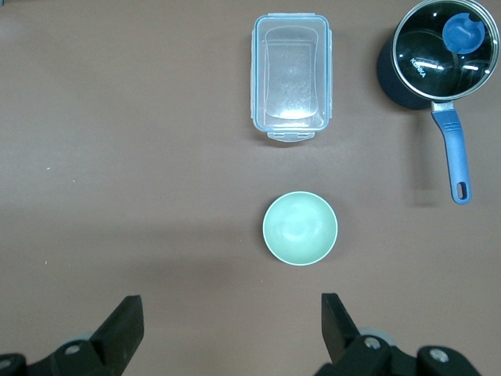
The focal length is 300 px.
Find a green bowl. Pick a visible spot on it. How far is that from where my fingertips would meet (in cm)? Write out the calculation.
Where the fingertips would meet: pixel (232, 299), depth ≈ 16.4 cm
Green bowl: pixel (300, 223), depth ≈ 58.0 cm
Ahead = object depth - fingertip depth = 58.0 - 16.4 = 41.6 cm
Right of the fingertips ≈ 10.2 cm
Down from the fingertips ≈ 0.6 cm
Straight-line distance = √(ahead² + right² + down²) = √(41.6² + 10.2² + 0.6²) = 42.8 cm
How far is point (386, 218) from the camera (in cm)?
58.7
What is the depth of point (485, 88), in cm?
57.5
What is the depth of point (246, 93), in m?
0.592
